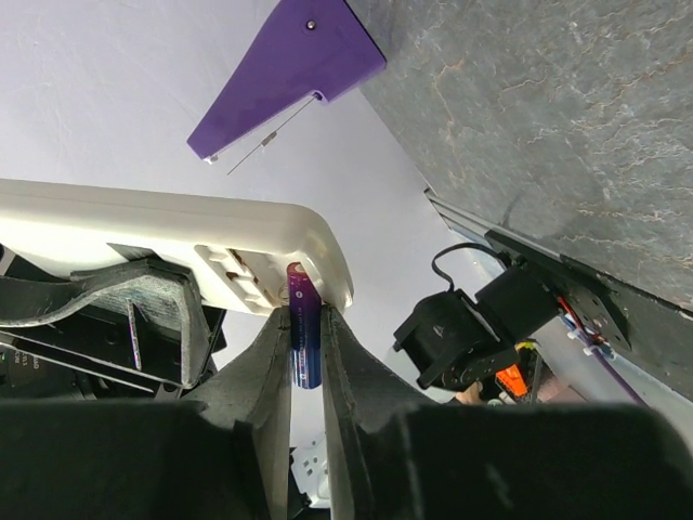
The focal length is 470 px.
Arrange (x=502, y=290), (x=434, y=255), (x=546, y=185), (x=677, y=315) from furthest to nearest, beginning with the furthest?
(x=434, y=255) → (x=502, y=290) → (x=546, y=185) → (x=677, y=315)

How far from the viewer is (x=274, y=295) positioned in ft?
0.50

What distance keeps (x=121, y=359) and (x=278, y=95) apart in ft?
1.05

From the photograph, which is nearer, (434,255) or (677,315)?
(677,315)

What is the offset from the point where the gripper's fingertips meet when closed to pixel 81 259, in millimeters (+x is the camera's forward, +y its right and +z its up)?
(9, -81, 18)

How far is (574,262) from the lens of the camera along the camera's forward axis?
0.39 meters

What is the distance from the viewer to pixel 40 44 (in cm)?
60.1

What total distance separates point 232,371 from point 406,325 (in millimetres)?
379

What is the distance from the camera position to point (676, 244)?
0.25 meters

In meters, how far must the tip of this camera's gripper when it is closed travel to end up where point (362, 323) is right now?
0.65

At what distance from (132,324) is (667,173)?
9.19 inches

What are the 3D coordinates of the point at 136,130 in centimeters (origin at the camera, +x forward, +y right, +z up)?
(65.0, -30.1, 18.6)

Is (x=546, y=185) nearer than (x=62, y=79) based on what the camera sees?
Yes

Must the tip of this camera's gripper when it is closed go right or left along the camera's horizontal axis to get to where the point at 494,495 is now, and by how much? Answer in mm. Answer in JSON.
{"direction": "right", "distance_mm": 22}

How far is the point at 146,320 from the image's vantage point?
0.18 m

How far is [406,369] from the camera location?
0.48 metres

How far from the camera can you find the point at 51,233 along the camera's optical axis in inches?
5.66

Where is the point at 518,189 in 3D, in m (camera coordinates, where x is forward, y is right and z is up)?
(0.383, 0.136, 0.056)

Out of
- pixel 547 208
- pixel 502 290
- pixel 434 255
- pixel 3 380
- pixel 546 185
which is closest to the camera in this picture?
pixel 3 380

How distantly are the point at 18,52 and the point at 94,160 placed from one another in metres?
0.17

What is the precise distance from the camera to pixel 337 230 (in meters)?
0.74

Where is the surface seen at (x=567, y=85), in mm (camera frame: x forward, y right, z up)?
(228, 104, 83)

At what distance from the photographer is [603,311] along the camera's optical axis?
1.223 ft

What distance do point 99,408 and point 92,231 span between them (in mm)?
120

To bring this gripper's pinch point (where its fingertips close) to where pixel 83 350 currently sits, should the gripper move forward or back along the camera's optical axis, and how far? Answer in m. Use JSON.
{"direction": "forward", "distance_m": 0.043}

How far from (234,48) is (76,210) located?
578 mm

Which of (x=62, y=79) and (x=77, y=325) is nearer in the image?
(x=77, y=325)
